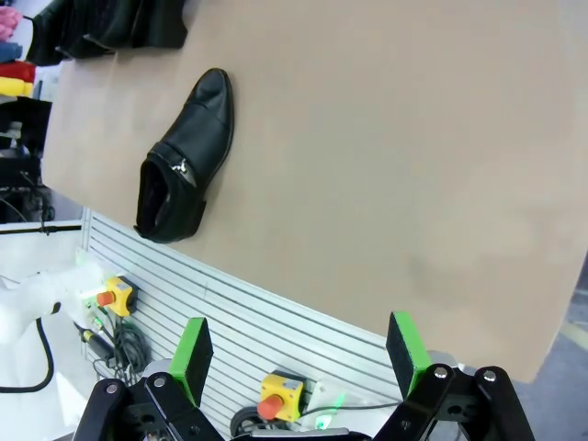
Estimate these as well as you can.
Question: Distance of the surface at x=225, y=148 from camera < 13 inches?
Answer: No

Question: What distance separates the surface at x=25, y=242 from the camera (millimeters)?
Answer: Approximately 900 millimeters

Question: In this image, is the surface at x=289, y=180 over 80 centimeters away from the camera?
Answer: No

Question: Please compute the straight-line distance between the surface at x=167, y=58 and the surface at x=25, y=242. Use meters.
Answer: Approximately 0.876 meters

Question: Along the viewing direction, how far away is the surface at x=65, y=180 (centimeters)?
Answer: Approximately 70.3 centimeters

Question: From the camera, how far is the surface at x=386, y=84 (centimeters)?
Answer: Approximately 38.8 centimeters

